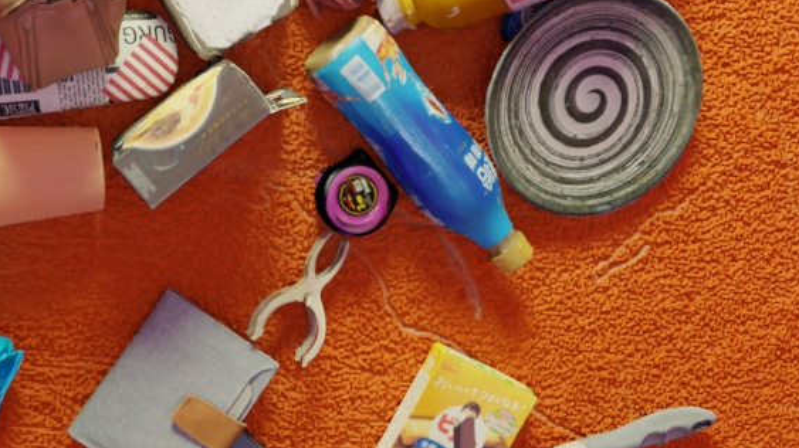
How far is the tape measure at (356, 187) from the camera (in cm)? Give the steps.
Opposite edges: (328, 166), (378, 229)
Actual size ≈ 5.9 cm
Apparent size = √((378 - 328)² + (229 - 166)²) = 80 px
Focal length ≈ 1300 px
Distance from the camera = focal length · actual size / apparent size = 1300 · 5.9 / 80 = 95.9 cm
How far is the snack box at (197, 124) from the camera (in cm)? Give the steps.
Opposite edges: (137, 193), (287, 88)
Actual size ≈ 12.5 cm
Apparent size = √((287 - 137)² + (193 - 88)²) = 183 px
Distance from the camera = focal length · actual size / apparent size = 1300 · 12.5 / 183 = 88.8 cm
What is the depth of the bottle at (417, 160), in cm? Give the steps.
Opposite edges: (332, 36), (520, 268)
Actual size ≈ 21.7 cm
Apparent size = √((520 - 332)² + (268 - 36)²) = 299 px
Distance from the camera = focal length · actual size / apparent size = 1300 · 21.7 / 299 = 94.3 cm
